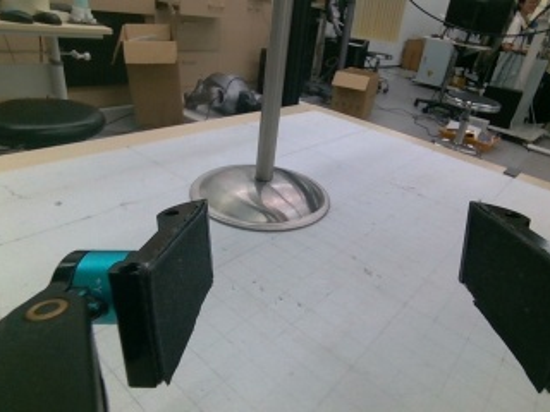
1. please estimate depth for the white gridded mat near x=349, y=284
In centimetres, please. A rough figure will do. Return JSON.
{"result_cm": 29}
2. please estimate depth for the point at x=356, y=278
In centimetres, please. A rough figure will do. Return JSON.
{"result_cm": 30}
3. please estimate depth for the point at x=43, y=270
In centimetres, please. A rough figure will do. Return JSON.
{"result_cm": 28}
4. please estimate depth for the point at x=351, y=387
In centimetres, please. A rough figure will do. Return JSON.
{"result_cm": 21}
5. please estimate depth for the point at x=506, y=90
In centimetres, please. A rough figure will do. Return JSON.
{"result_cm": 310}
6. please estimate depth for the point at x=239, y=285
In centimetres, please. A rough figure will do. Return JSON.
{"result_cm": 28}
